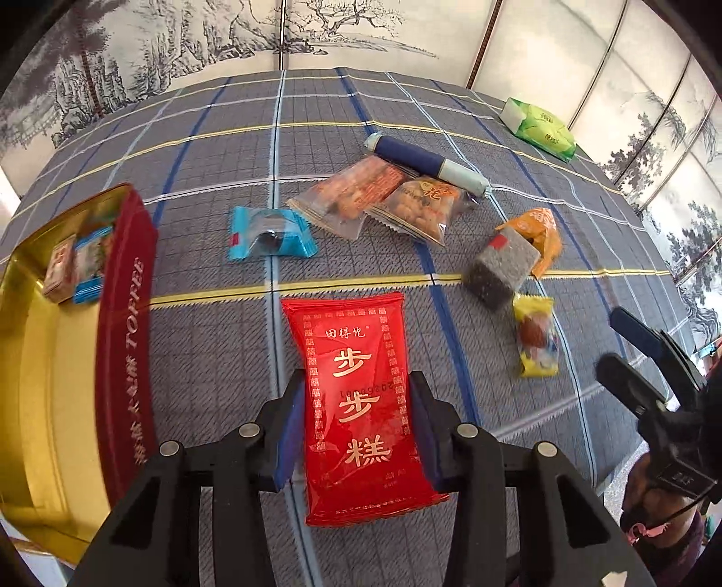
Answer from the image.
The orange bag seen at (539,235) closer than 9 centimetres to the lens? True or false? false
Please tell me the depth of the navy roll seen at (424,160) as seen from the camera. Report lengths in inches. roughly 8.2 inches
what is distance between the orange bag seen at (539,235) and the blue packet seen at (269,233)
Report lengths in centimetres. roughly 20.3 centimetres
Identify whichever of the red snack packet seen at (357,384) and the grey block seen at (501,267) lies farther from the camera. the grey block
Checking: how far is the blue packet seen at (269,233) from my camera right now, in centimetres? roughly 15.3 centimetres
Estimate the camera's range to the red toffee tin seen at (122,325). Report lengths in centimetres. roughly 10.7 centimetres
